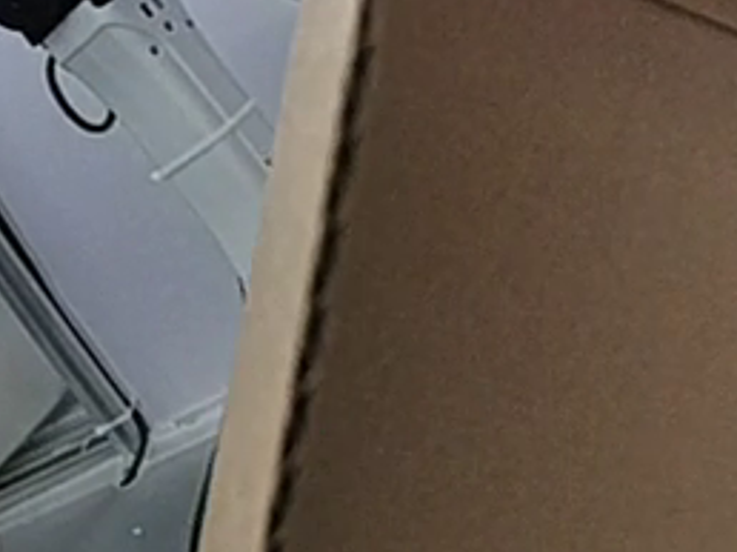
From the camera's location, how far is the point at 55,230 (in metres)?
0.759

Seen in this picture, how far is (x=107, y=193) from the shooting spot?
74.6 centimetres

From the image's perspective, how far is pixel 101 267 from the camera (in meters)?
0.773

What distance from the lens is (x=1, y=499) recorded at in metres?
0.886

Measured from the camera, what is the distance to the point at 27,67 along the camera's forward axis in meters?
0.702

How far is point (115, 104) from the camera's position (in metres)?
0.492

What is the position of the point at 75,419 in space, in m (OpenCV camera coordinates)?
(-0.292, 0.148, 0.949)

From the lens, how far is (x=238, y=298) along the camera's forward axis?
0.785 meters

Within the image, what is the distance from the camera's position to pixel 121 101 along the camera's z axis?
488 millimetres

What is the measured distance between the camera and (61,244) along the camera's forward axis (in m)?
0.765
